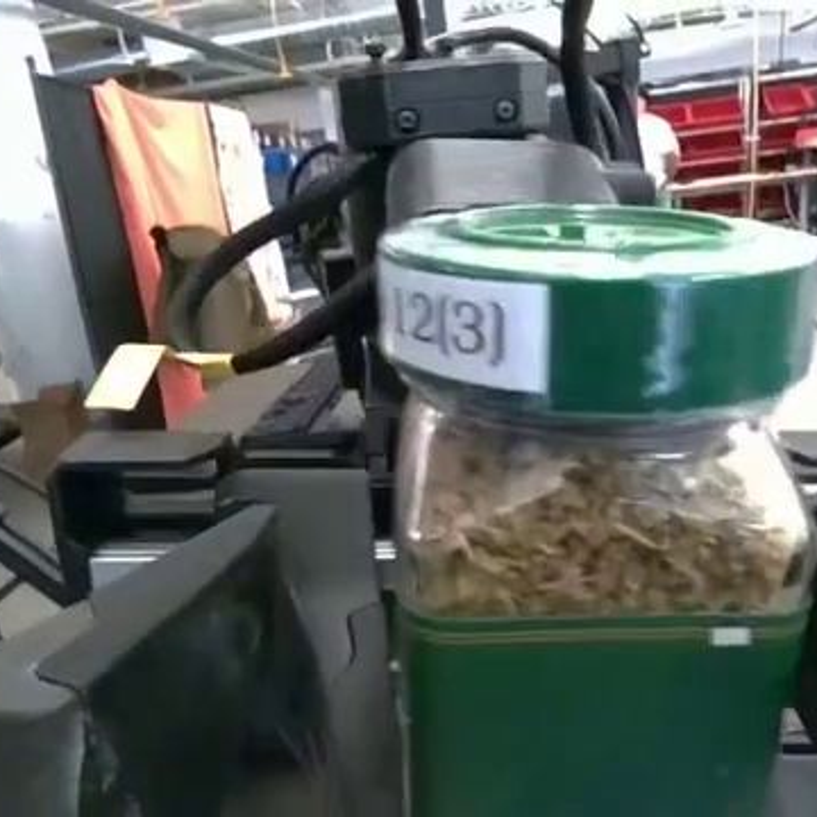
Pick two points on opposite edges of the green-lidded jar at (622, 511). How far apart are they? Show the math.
Actual size ≈ 4.4 cm
Edge pixels: (398, 511), (804, 511)
Size in the image = 804 - 398 = 406 px
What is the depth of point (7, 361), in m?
3.649
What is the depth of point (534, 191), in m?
0.166
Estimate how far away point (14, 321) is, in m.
3.580
